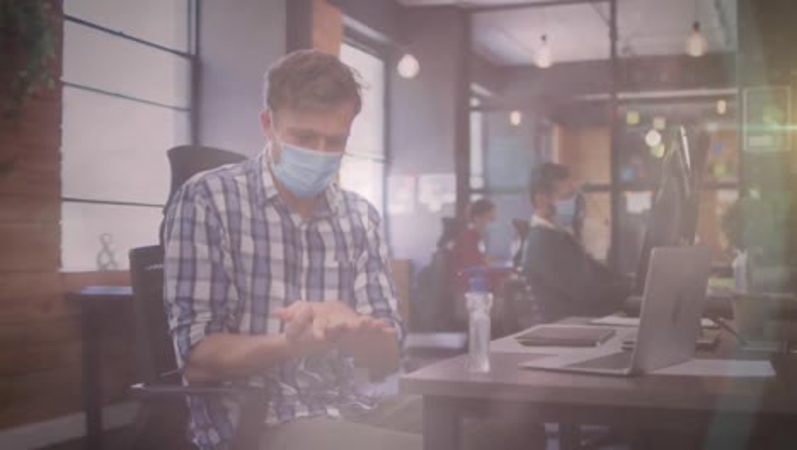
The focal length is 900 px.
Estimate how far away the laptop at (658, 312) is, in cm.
152.9
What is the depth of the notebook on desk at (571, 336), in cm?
197.2
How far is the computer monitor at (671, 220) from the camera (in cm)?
193.4
